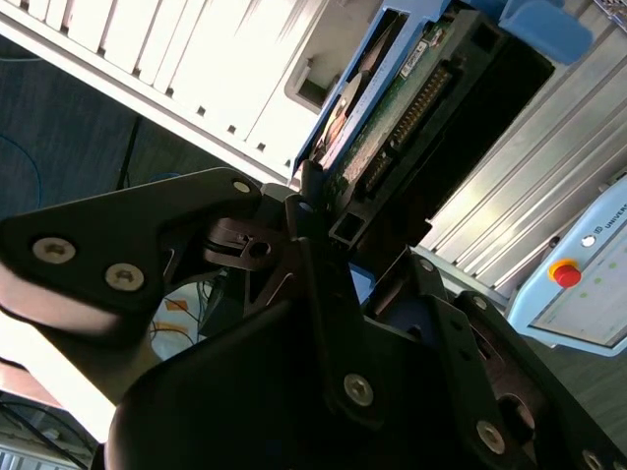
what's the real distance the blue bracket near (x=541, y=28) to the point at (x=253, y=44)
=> Straight line: 0.374 m.
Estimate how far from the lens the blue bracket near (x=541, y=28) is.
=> The blue bracket near (x=541, y=28) sits about 0.092 m away.
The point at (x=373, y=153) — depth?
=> The point at (x=373, y=153) sits about 0.120 m away.
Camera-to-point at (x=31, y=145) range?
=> It's roughly 1.354 m from the lens.
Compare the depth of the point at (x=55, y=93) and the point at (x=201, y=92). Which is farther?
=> I'd go with the point at (x=55, y=93).
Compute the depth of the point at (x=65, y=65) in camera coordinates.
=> Its depth is about 0.424 m.
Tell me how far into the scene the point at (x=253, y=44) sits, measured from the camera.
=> Estimated at 0.411 m.
